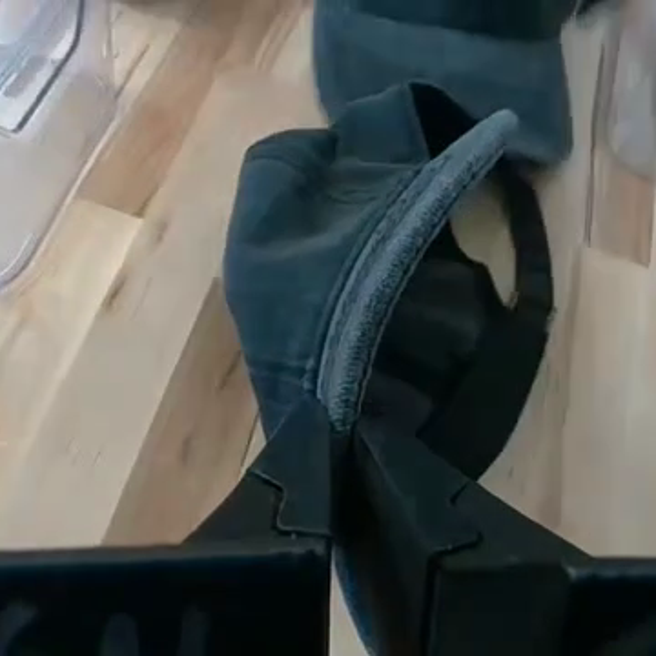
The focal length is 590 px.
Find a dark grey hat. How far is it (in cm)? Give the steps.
Pixel: (474, 46)
Opposite edges: (317, 82), (565, 82)
Apparent size = 565 - 317 = 248 px
Real size ≈ 15.7 cm
Distance = focal length · real size / apparent size = 590 · 15.7 / 248 = 37.4 cm
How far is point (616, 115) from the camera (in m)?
0.369
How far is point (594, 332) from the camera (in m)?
0.308
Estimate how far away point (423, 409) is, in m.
0.272
